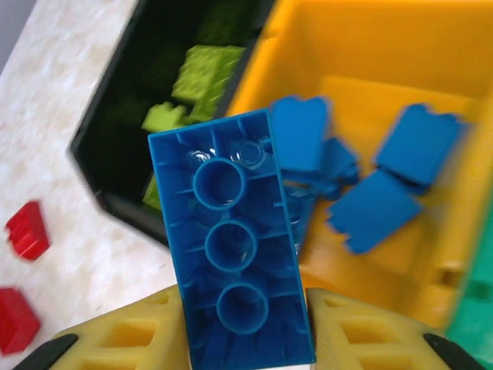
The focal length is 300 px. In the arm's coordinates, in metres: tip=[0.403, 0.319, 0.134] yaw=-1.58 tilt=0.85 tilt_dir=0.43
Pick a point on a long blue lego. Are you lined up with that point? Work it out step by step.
Long blue lego: at (235, 240)
Where the gripper would land if it went straight down: (248, 302)
Error right in the image ~ 0.003 m
Error up in the image ~ 0.017 m
Image right, in the arm's axes = (cos(yaw), sin(yaw)) = (cos(-1.58), sin(-1.58)) = (-0.009, -1.000)
Image up, in the arm's axes = (-sin(yaw), cos(yaw)) = (1.000, -0.009)
Move = error right * image right + error up * image up = 0.003 * (-0.009, -1.000) + 0.017 * (1.000, -0.009) = (0.017, -0.003) m
Goal = tip + move = (0.403, 0.319) + (0.017, -0.003) = (0.420, 0.316) m
Distance to move = sqrt(0.017**2 + (-0.003)**2) = 0.017 m
Lined up (within 0.02 m)? 0.017 < 0.02, so yes
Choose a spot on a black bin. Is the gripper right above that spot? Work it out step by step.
Black bin: at (93, 139)
Where the gripper would land if it went straight down: (248, 302)
Error right in the image ~ -0.143 m
Error up in the image ~ 0.105 m
Image right, in the arm's axes = (cos(yaw), sin(yaw)) = (cos(-1.58), sin(-1.58)) = (-0.009, -1.000)
Image up, in the arm's axes = (-sin(yaw), cos(yaw)) = (1.000, -0.009)
Move = error right * image right + error up * image up = -0.143 * (-0.009, -1.000) + 0.105 * (1.000, -0.009) = (0.106, 0.142) m
Goal = tip + move = (0.403, 0.319) + (0.106, 0.142) = (0.509, 0.461) m
Distance to move = sqrt(0.106**2 + 0.142**2) = 0.177 m
Lined up (within 0.02 m)? 0.177 >= 0.02, so no
